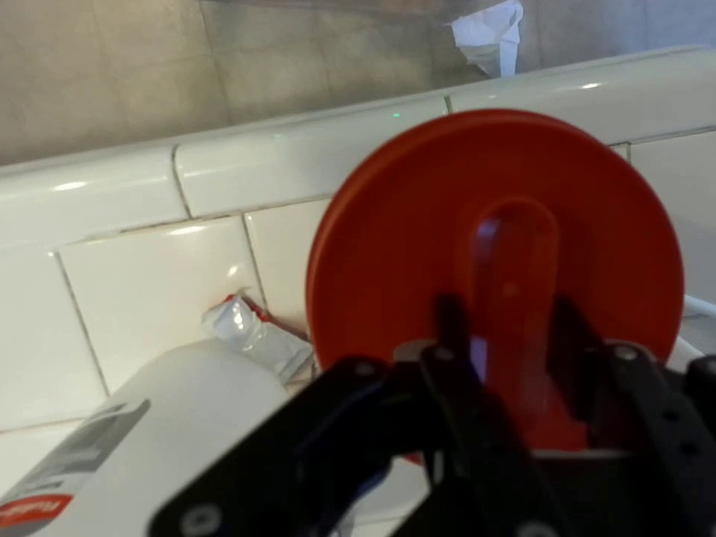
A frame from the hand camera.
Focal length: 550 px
When the point at (147, 77) and the lid located at (390, 224) are compared by distance to the camera, the closer is the lid located at (390, 224).
The depth of the point at (333, 165) is 310 millimeters.
The vector from the point at (333, 165) to the lid located at (390, 224) has a length of 160 millimeters.
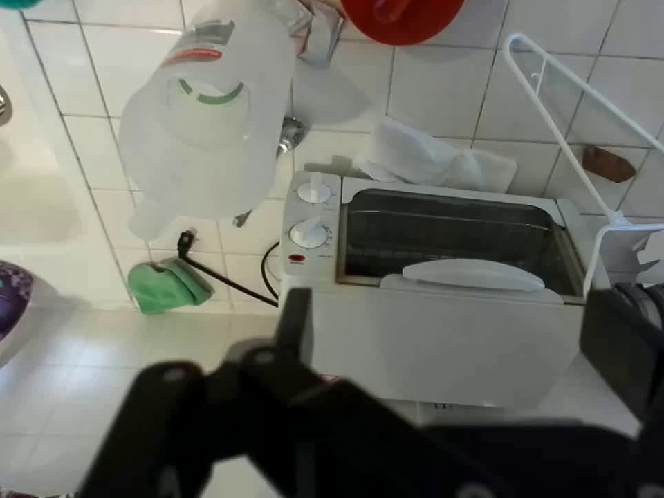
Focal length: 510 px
When the point at (125, 243) and the point at (395, 262) are compared by distance to the camera, the closer is the point at (395, 262).
The depth of the point at (340, 393) is 95 millimeters.
The vector from the point at (395, 262) to the point at (360, 290) has a length of 128 millimeters.
